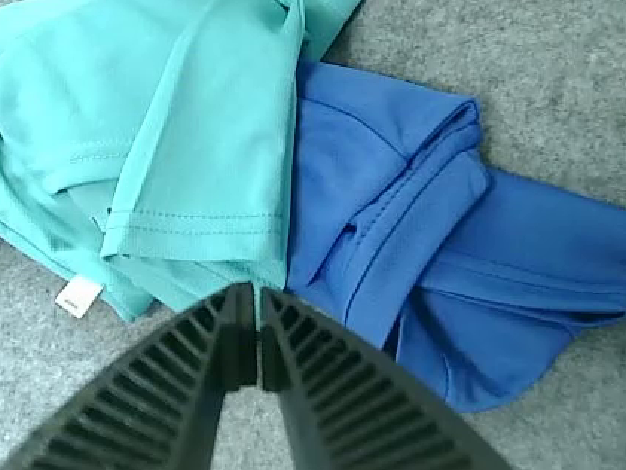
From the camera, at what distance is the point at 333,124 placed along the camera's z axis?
0.261m

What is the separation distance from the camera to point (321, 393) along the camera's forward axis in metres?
0.099

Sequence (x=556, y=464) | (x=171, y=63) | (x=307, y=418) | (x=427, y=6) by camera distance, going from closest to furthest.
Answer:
1. (x=307, y=418)
2. (x=556, y=464)
3. (x=171, y=63)
4. (x=427, y=6)

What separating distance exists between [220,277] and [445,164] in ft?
0.315

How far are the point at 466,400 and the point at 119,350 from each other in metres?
0.150

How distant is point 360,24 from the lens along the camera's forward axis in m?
0.303

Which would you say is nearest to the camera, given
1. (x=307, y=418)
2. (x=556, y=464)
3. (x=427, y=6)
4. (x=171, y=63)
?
(x=307, y=418)

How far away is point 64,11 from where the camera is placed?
0.293 metres

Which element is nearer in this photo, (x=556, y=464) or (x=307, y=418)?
(x=307, y=418)

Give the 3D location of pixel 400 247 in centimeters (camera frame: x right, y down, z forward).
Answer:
(3.2, 0.5, 24.6)

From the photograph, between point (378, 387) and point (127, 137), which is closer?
point (378, 387)

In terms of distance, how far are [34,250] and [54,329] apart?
4.4 cm

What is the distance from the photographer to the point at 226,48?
0.871ft

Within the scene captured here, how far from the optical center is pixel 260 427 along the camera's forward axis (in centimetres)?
27.3

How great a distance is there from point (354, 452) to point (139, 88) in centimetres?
21.7

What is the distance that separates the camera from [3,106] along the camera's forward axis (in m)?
0.284

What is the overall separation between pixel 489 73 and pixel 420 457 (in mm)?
222

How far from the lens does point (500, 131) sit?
27.2 cm

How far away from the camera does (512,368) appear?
0.243 meters

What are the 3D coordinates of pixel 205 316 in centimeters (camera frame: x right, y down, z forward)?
(-2.0, 1.5, 12.4)

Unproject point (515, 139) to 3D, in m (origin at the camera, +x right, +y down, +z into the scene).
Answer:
(0.081, -0.038, 0.269)

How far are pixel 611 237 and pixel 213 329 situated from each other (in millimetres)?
176
